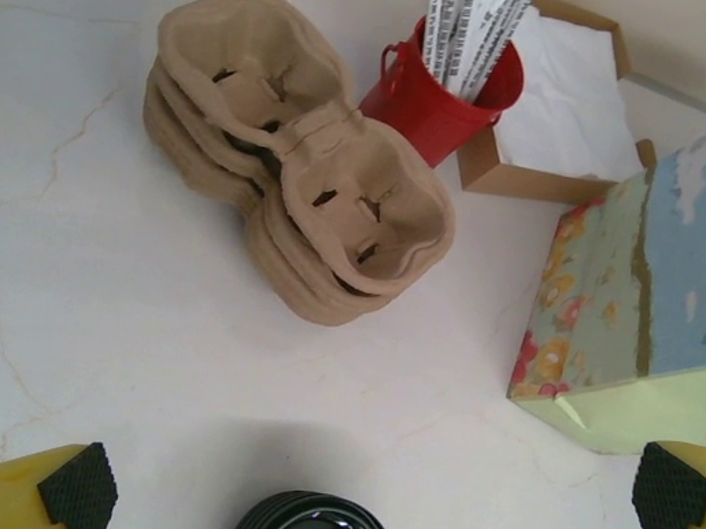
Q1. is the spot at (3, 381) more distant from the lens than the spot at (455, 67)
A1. No

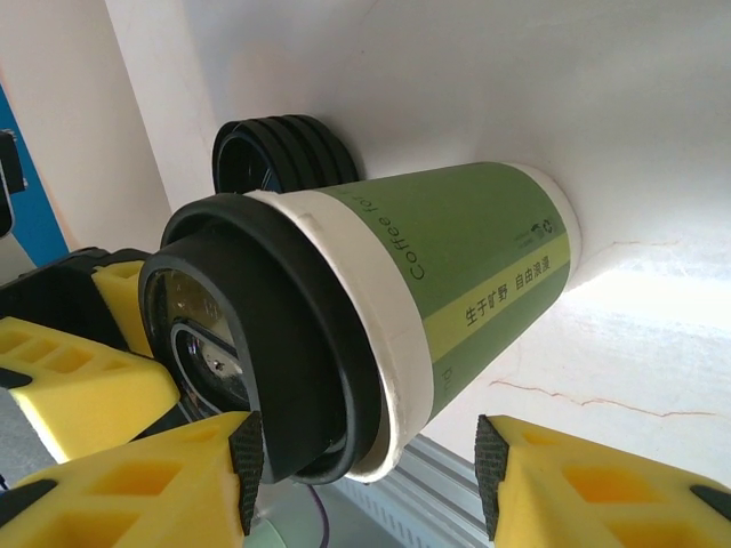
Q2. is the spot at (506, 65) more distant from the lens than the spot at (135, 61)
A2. No

